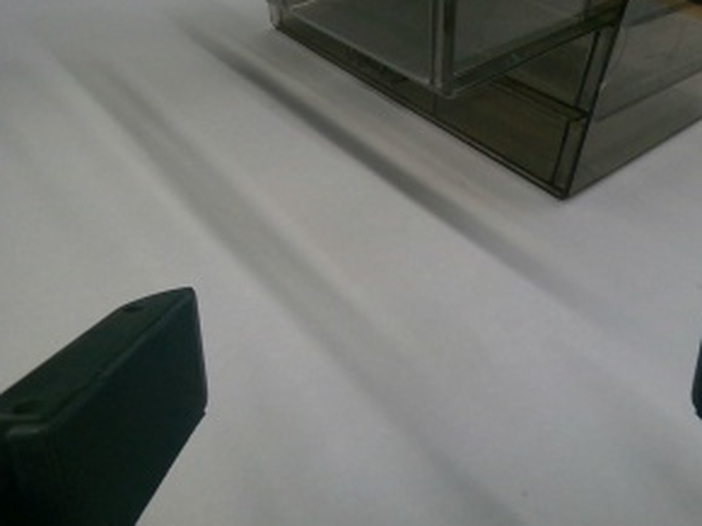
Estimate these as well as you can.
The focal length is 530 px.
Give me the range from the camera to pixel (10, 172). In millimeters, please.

231 millimeters

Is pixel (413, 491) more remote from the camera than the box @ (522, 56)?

no

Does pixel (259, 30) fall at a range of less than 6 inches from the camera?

no

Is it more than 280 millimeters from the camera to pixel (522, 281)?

no

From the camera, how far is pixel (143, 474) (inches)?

3 inches

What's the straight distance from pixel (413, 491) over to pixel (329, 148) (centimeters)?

16 centimeters

